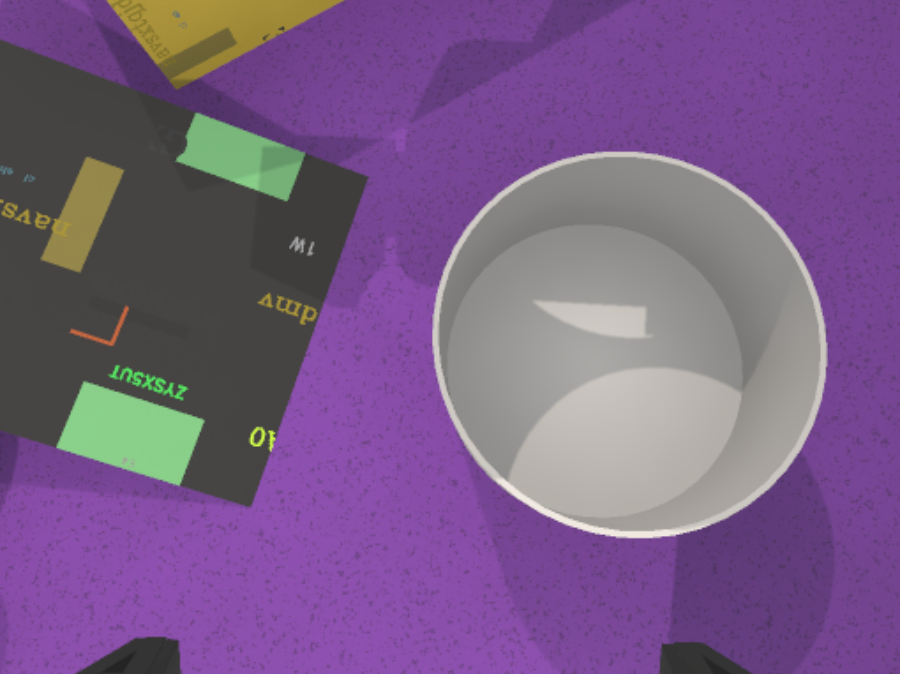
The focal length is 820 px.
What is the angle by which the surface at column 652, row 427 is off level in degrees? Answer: 0 degrees.
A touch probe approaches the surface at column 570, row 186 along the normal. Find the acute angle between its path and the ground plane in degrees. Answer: 0 degrees.
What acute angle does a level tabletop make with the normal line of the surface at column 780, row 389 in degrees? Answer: 0 degrees.
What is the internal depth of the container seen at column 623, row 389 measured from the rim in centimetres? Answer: 5 cm.
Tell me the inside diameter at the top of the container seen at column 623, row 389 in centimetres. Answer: 8 cm.
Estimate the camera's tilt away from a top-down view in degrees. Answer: 9 degrees.
